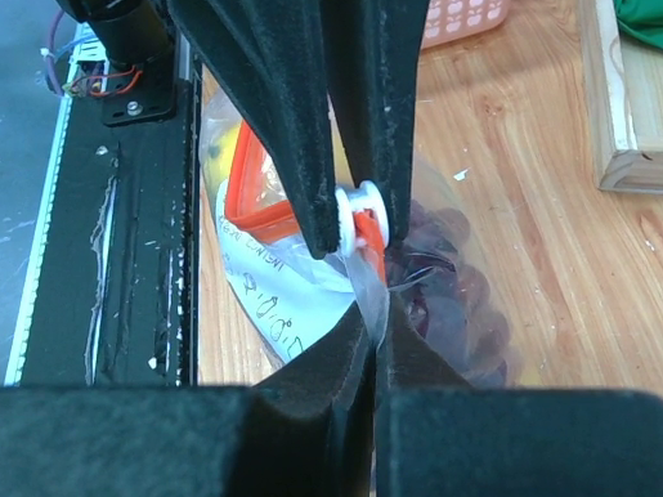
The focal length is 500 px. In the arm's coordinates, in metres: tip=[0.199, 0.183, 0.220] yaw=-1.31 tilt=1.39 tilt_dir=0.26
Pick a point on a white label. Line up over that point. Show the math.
White label: pixel (292, 310)
Spot straight below the gripper: (380, 303)
Offset right in the picture ≈ -0.034 m
Offset up in the picture ≈ 0.010 m
Picture right, in the arm's axes = (cos(yaw), sin(yaw)) = (cos(-1.31), sin(-1.31)) = (0.258, -0.966)
Picture up, in the arm's axes = (-sin(yaw), cos(yaw)) = (0.966, 0.258)
Move = offset right · picture right + offset up · picture up = -0.034 · (0.258, -0.966) + 0.010 · (0.966, 0.258) = (0.001, 0.035) m
New position = tip + move = (0.199, 0.183) + (0.001, 0.035) = (0.200, 0.218) m
Distance to move = √(0.001² + 0.035²) = 0.035 m
Lined up to begin with (within 0.02 m)? 0.035 ≥ 0.02, so no
